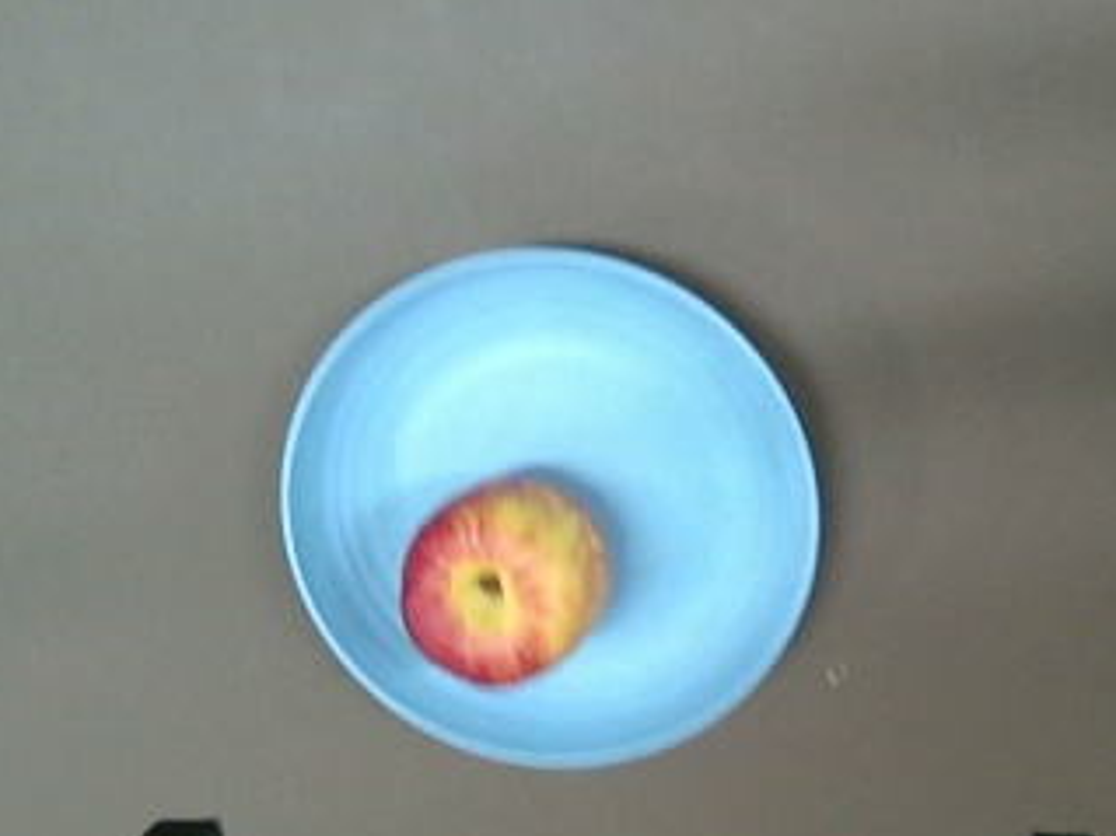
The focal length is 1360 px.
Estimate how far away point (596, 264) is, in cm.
47.5
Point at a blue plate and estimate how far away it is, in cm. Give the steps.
Location: (575, 369)
Edge pixels: (285, 507), (816, 507)
Size in pixels = 816 − 285 = 531 px
True size ≈ 19.7 cm
Distance = focal length × true size / size in pixels = 1360 × 19.7 / 531 = 50.5 cm
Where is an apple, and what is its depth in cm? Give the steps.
Location: (505, 578)
Edge pixels: (428, 655), (579, 504)
Size in pixels = √((579 − 428)² + (655 − 504)²) = 214 px
True size ≈ 7.4 cm
Distance = focal length × true size / size in pixels = 1360 × 7.4 / 214 = 47.0 cm
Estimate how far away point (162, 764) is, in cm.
56.0
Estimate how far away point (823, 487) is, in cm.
51.6
